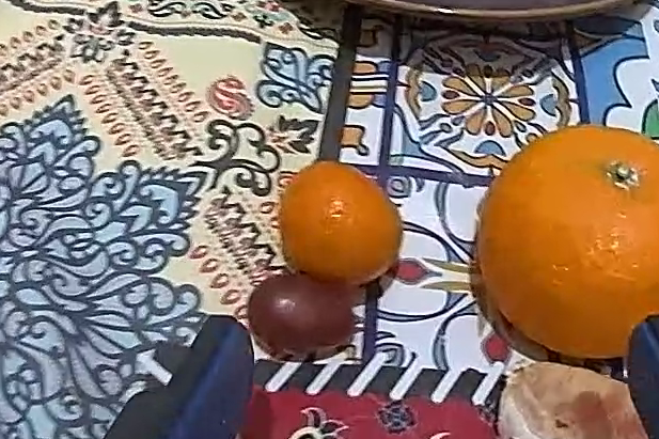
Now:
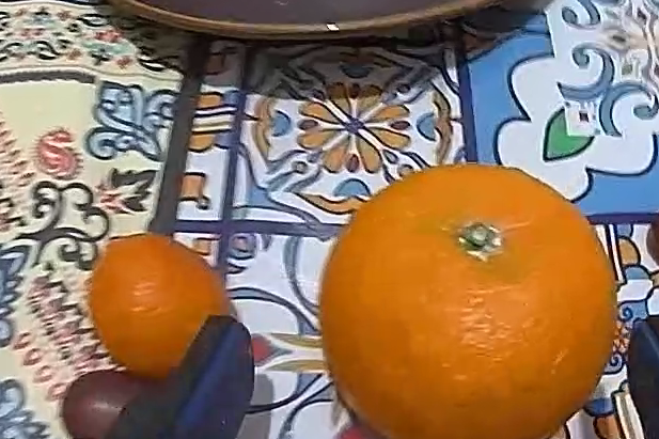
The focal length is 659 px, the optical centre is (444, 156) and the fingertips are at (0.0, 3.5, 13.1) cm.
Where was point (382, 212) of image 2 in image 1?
[533, 157]
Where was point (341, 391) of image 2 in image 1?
[491, 303]
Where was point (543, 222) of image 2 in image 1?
out of view
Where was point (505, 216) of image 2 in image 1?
[639, 159]
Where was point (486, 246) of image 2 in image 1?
[628, 179]
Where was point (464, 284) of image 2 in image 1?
[614, 205]
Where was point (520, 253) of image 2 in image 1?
[653, 187]
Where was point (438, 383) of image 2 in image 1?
[592, 281]
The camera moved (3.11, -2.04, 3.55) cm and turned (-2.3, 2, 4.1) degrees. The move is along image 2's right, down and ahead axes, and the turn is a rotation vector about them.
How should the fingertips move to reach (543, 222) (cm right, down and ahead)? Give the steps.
Same point in image 1: out of view, so can't triangulate
Estimated depth ≈ 12.9 cm
Right of the camera = (x - centre x) · depth / focal length = (543 - 444) · 12.9 / 659 = 1.9 cm
Down from the camera = (y - centre y) · depth / focal length = (222 - 156) · 12.9 / 659 = 1.3 cm
From the fingertips = (right, down, depth) - fingertips = (1.9, 1.3, 12.9) - (0.0, 3.5, 13.1) = (1.9, -2.2, -0.2) cm
Would the fingertips close on that exact spot? no
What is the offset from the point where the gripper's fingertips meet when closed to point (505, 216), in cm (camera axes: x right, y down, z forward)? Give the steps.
Same point in image 1: (639, 159)
Lens distortion: small
With the camera's turn undone = (639, 159) rotated by (2.3, -2, -4.1) degrees = (613, 120)
Parallax in x = 613 - 505 = 108 px
Pixels from centre = 613 - 444 = 169 px
Depth = (focal length · move right - pixels from centre · move ahead) / parallax = (659 · 3.11 - 169 · 3.55) / 108 = (2049.49 - 599.95) / 108 = 1449.54 / 108 = 13.4 cm
Right of the camera = (x - centre x) · depth / focal length = (505 - 444) · 13.4 / 659 = 1.2 cm
Down from the camera = (y - centre y) · depth / focal length = (216 - 156) · 13.4 / 659 = 1.2 cm
From the fingertips = (right, down, depth) - fingertips = (1.2, 1.2, 13.4) - (0.0, 3.5, 13.1) = (1.2, -2.3, 0.3) cm
Would the fingertips close on that exact spot? no
